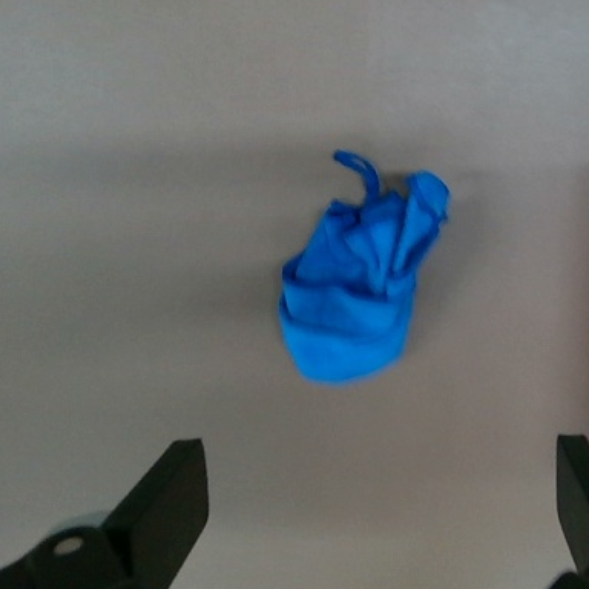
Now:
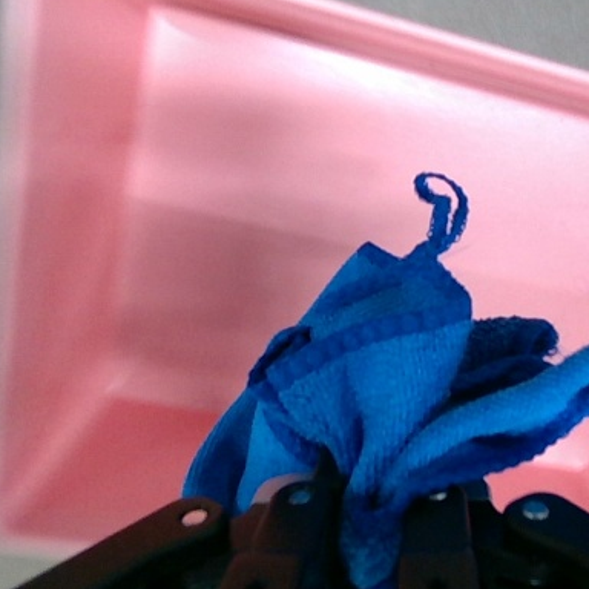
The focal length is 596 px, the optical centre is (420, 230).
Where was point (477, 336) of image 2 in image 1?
moved
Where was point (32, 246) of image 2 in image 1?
out of view
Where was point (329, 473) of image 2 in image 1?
on the gripper
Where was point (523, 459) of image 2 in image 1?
moved
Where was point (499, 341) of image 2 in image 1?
moved
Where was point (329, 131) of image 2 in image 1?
out of view
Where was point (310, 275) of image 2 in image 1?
out of view
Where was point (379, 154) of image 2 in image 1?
out of view
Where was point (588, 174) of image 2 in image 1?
out of view
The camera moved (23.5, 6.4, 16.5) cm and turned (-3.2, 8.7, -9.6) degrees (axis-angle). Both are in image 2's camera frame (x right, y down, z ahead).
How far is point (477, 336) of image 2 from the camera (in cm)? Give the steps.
In image 1: it moved, so can't triangulate
Depth by eye ~ 13.6 cm
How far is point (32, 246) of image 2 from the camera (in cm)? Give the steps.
In image 1: out of view, so can't triangulate
Depth by eye ~ 23.2 cm
